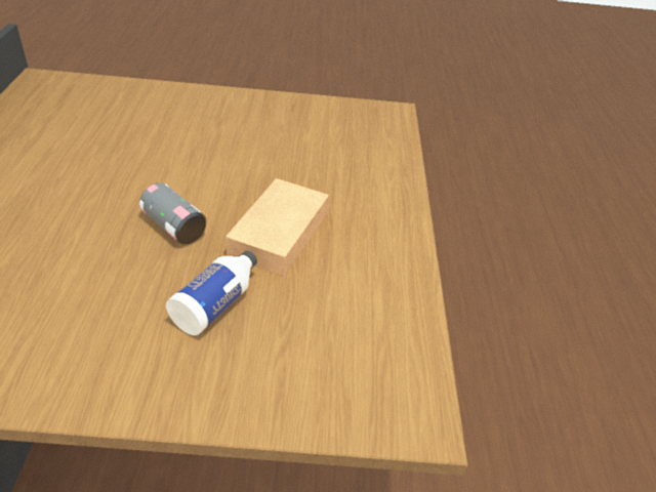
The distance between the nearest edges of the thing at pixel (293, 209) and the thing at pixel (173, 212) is 2 inches.
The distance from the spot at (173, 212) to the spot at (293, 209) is 8 inches.
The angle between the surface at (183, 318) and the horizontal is 90 degrees.
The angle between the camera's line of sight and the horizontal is 41 degrees.
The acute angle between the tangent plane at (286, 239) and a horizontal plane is 0 degrees.
